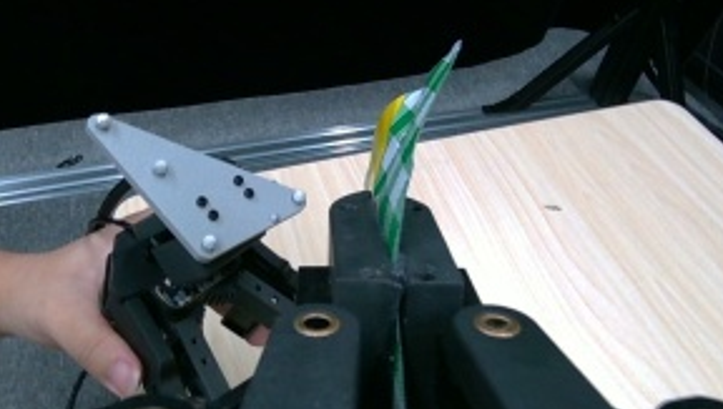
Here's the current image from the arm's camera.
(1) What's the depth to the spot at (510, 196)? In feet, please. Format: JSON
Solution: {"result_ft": 1.7}
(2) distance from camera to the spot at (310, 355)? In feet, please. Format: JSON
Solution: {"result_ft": 0.2}
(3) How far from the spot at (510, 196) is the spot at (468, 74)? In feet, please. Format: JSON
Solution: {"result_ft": 3.9}
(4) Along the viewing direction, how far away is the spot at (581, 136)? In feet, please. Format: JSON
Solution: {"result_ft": 1.9}
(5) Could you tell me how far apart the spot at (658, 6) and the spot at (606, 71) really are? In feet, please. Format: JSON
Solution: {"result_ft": 0.7}
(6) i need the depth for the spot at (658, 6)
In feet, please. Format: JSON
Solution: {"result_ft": 4.3}
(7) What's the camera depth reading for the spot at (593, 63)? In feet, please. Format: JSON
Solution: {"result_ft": 5.5}
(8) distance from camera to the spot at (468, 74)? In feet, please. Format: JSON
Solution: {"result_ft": 5.3}
